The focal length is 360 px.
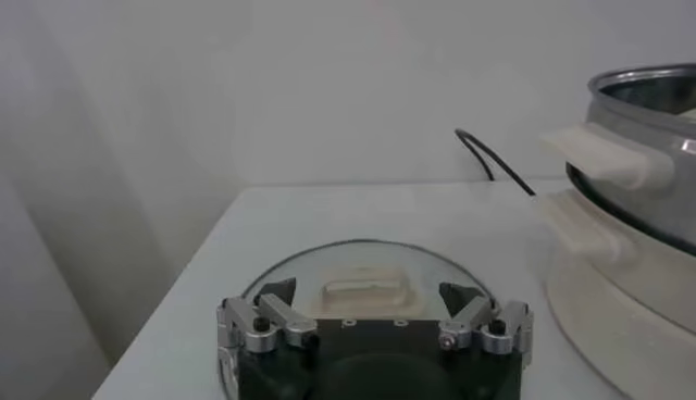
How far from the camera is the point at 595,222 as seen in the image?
262 millimetres

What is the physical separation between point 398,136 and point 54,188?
2.089ft

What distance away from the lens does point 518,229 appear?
0.489 m

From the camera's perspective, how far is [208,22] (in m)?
0.525

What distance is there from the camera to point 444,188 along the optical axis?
1.977ft

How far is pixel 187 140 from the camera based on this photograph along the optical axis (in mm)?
610

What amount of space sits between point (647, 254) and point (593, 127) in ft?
0.320

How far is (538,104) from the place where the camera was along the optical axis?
568mm

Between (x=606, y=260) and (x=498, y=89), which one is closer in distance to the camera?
(x=606, y=260)

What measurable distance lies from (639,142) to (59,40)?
73.4 centimetres

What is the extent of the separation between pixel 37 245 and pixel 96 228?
0.478 feet

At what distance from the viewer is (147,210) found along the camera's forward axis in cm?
67.3

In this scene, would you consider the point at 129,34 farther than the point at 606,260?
Yes

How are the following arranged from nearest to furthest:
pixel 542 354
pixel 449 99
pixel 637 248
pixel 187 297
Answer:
pixel 637 248 < pixel 542 354 < pixel 187 297 < pixel 449 99

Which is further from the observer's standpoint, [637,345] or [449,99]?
[449,99]

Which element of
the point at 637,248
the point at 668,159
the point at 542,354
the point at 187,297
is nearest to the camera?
the point at 668,159

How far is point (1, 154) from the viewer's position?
2.053 ft

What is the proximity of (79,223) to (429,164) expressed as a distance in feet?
2.215

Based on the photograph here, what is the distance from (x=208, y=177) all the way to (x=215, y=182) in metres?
0.015

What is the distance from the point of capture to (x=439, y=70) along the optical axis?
0.547m

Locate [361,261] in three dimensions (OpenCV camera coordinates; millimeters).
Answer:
(14, 72, 433)

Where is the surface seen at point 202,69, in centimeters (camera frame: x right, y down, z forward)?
(-23.0, -20.7, 55.6)

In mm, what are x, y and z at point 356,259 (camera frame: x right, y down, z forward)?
(8, 70, 438)
